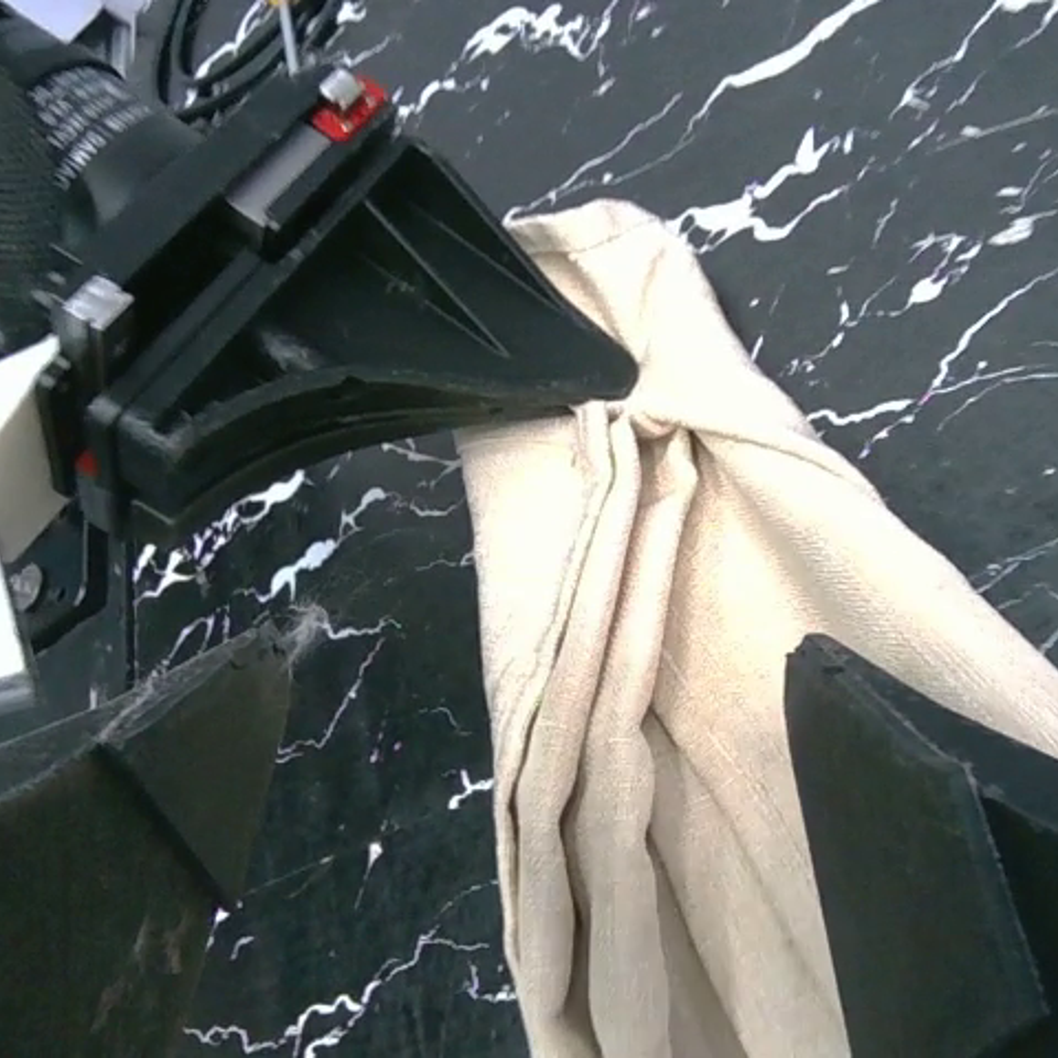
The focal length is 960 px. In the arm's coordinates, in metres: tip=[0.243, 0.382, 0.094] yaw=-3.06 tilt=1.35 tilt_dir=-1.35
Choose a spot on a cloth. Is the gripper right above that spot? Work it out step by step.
Cloth: pixel (691, 541)
Going straight down, the gripper lands at: (712, 737)
Gap right in the picture ≈ 0.000 m
Gap up in the picture ≈ 0.044 m
Picture right, in the arm's axes = (cos(yaw), sin(yaw)) = (cos(-3.06), sin(-3.06)) = (-0.997, -0.082)
Picture up, in the arm's axes = (-sin(yaw), cos(yaw)) = (0.082, -0.997)
Move = gap right × picture right + gap up × picture up = 0.000 × (-0.997, -0.082) + 0.044 × (0.082, -0.997) = (0.004, -0.044) m
New position = tip + move = (0.243, 0.382) + (0.004, -0.044) = (0.247, 0.338) m
Distance to move = √(0.004² + (-0.044)²) = 0.044 m
Lined up (within 0.02 m)? 0.044 ≥ 0.02, so no
